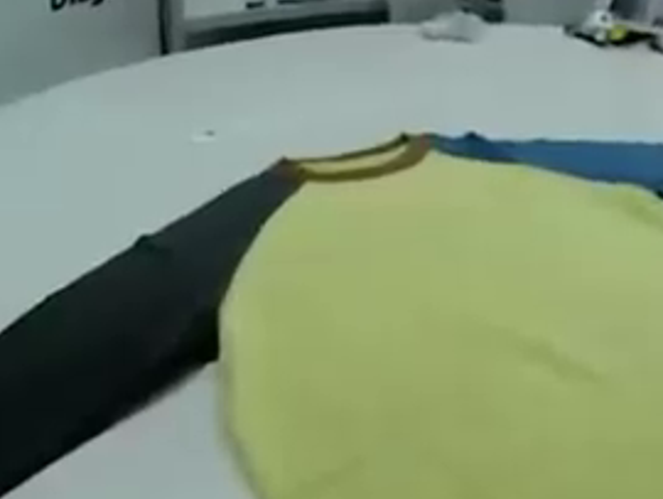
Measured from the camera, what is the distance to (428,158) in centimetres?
43.9

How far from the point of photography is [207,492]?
7.45 inches

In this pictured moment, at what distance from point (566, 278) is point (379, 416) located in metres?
0.150

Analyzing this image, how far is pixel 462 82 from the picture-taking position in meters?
0.694

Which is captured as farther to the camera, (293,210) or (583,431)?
(293,210)

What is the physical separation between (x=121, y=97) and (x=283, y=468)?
71.0cm

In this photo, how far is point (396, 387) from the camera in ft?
0.743

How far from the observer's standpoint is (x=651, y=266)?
0.292m

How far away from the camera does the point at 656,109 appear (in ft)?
2.070

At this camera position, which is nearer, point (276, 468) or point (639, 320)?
point (276, 468)

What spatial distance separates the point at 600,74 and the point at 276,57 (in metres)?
0.571

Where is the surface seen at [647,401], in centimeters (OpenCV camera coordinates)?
(14.2, 7.0, 20.0)

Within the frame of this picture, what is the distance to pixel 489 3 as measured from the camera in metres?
2.391

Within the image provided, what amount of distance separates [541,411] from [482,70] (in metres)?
0.674

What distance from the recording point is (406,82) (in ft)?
2.254

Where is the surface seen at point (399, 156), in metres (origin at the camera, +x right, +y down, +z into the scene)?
(0.055, -0.079, 0.438)

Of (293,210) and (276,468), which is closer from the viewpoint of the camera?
(276,468)

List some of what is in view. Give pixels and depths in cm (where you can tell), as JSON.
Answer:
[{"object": "dark grey sleeve", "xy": [30, 396]}, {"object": "white desk", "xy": [30, 165]}, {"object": "garment", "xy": [551, 433], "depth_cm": 19.4}, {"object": "blue sleeve", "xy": [622, 165], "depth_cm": 43.4}]
